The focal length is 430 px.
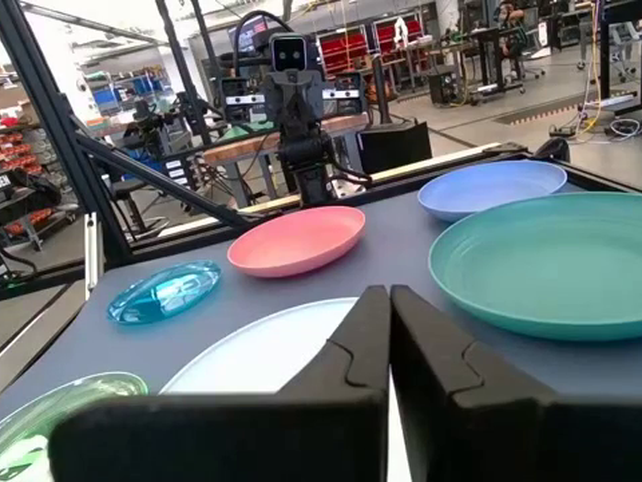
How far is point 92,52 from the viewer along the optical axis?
4.511 m

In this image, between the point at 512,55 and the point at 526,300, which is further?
the point at 512,55

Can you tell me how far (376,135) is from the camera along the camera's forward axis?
9.594 feet

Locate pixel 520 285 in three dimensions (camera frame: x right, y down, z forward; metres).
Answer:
(0.192, 0.043, 0.407)

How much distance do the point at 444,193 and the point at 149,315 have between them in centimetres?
46.4

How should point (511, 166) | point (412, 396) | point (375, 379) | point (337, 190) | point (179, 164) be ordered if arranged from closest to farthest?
point (375, 379)
point (412, 396)
point (511, 166)
point (337, 190)
point (179, 164)

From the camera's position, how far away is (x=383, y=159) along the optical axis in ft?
9.752

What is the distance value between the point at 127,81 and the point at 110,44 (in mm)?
364

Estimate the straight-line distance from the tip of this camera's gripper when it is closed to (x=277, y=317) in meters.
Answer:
0.336

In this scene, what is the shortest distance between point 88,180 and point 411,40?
5544 mm

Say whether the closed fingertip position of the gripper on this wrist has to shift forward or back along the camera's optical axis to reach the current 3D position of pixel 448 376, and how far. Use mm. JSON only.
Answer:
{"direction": "back", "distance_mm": 45}

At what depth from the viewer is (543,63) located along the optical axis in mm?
5657

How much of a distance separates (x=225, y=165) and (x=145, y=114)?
47.1cm

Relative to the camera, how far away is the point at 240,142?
210.2 centimetres

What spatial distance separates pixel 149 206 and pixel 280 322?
426.3 centimetres

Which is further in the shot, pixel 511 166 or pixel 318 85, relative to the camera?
pixel 511 166

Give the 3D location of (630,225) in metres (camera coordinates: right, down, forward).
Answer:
(0.327, -0.016, 0.438)

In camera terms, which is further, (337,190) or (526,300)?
(337,190)

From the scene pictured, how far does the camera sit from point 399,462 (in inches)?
10.00

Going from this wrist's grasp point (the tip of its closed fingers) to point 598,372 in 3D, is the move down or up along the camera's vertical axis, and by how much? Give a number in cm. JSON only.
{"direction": "down", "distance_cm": 7.1}

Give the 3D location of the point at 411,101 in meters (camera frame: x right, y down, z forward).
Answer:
(1.290, -1.991, 6.113)

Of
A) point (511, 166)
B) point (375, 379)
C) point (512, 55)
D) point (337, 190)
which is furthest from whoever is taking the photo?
point (512, 55)

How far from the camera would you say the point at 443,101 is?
5.752m

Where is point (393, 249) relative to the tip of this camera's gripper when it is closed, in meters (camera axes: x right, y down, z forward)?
(0.077, -0.007, 0.444)

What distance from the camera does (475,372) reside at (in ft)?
0.208

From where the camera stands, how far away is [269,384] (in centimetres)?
35.4

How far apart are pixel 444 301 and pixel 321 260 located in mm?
173
